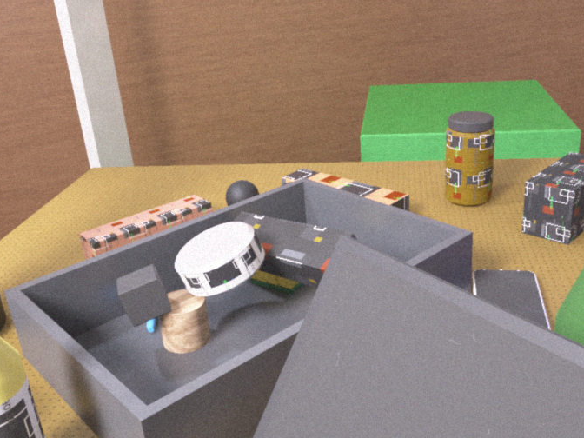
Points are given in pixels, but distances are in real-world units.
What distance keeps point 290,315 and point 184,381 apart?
0.137 metres

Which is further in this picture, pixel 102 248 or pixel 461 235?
pixel 102 248

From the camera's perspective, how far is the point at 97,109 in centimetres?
214.8

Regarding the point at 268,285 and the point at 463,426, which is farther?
the point at 268,285

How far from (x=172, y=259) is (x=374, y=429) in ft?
1.360

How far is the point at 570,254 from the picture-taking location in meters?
0.750

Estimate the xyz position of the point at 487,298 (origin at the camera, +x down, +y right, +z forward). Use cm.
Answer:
(8.2, 20.2, 66.2)

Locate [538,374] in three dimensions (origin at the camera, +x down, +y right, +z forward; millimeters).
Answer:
(74, 116, 301)

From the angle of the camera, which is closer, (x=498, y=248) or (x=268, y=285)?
(x=268, y=285)

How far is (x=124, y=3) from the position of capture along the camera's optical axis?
2624mm

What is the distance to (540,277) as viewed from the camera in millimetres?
707

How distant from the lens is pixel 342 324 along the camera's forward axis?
39.6cm

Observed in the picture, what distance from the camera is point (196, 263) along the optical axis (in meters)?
0.616

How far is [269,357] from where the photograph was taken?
1.654 ft

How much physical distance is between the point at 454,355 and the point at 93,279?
44.0 cm

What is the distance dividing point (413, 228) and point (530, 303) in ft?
0.475

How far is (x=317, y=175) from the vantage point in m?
0.947
